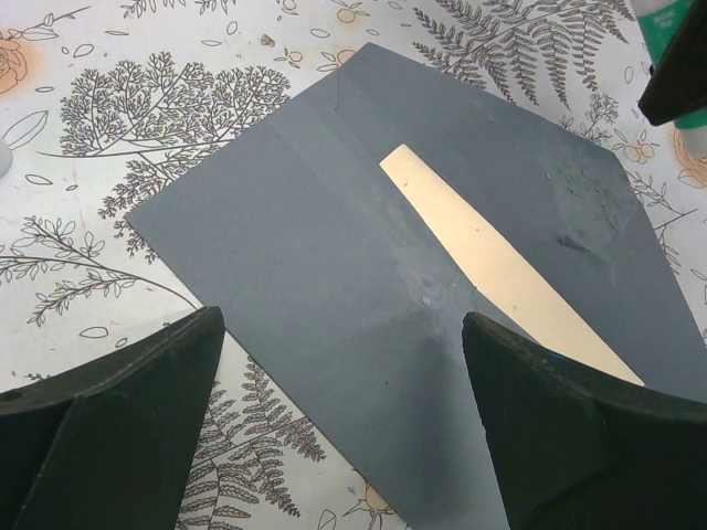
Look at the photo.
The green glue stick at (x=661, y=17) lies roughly 0.151m from the fingertips.
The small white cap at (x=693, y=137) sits 0.153m from the gripper's fingertips.
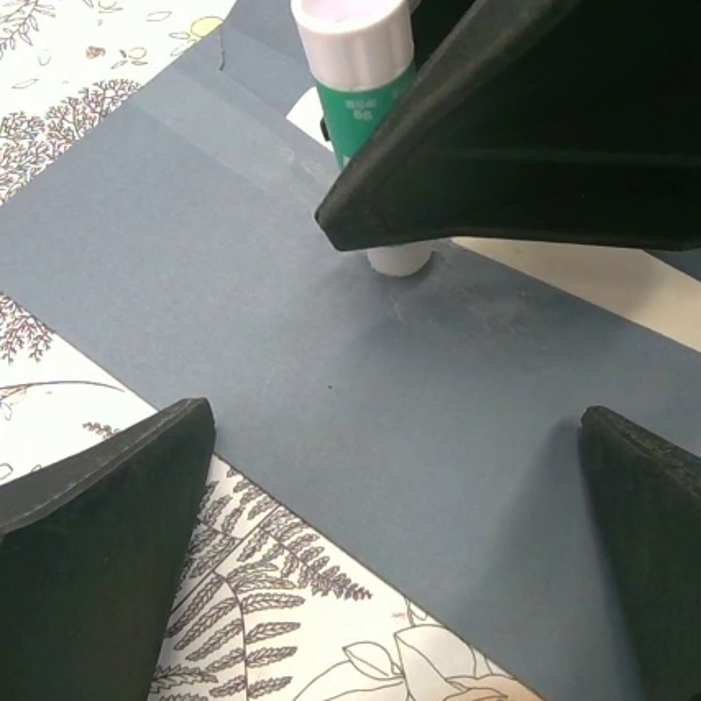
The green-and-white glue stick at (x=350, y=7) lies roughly 0.085m from the fingertips.
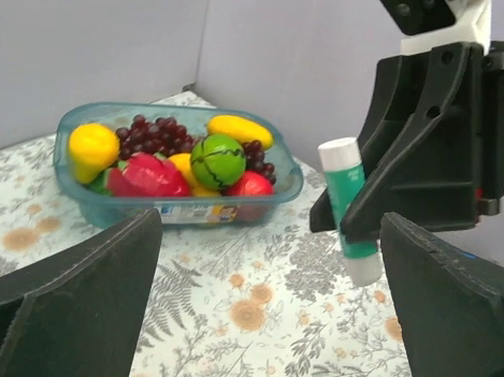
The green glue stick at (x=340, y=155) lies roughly 0.070m from the fingertips.
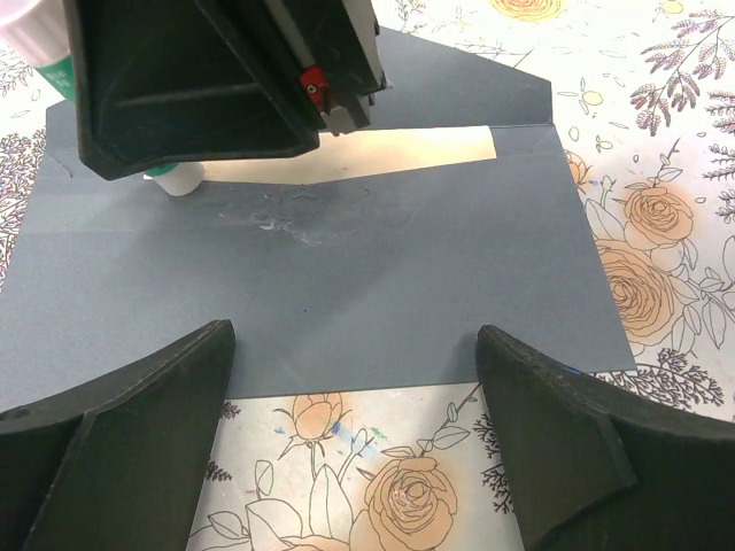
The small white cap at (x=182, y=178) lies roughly 0.087m from the fingertips.
